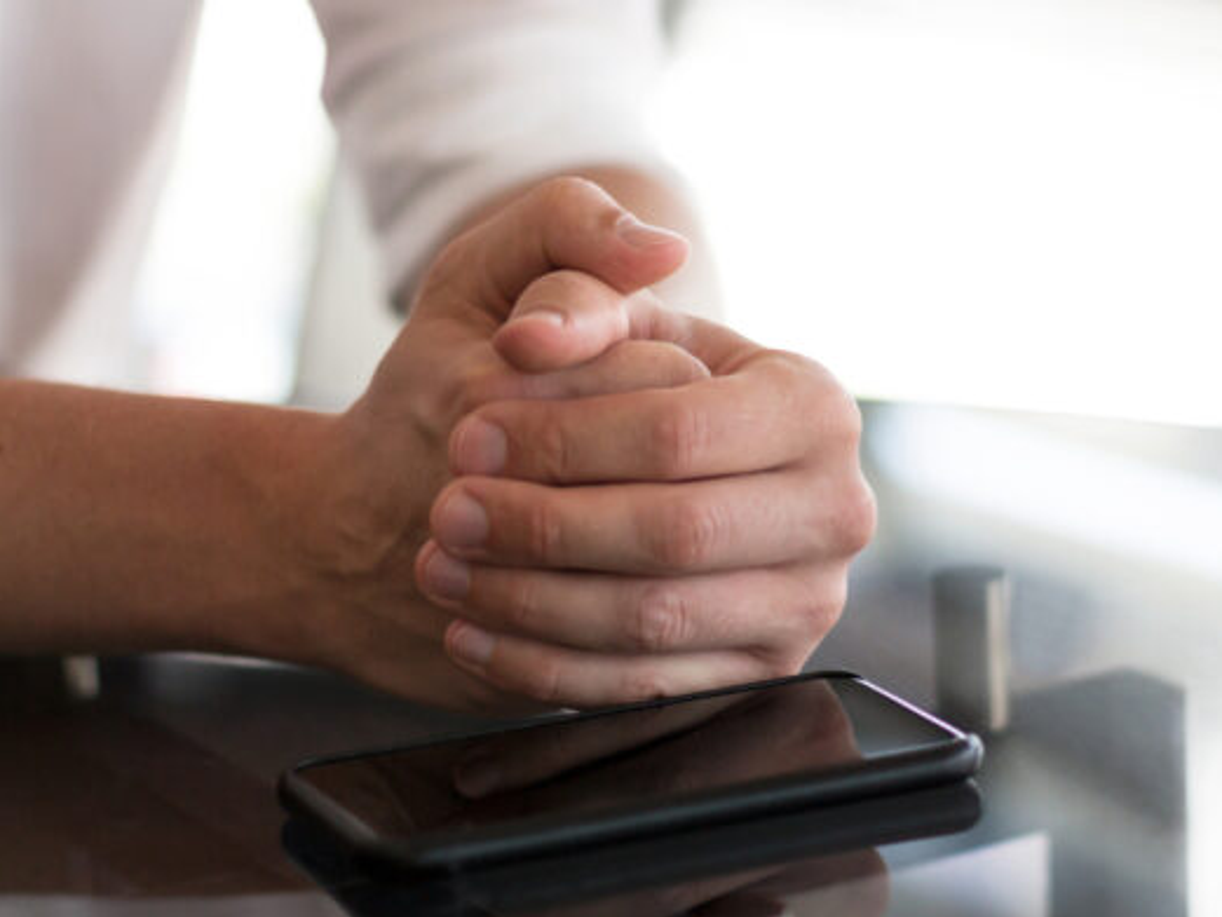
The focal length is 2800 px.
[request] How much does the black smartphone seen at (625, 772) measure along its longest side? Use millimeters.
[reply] Estimated 135 millimeters.
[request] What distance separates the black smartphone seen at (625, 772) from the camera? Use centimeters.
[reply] Somewhere near 55.8 centimeters.
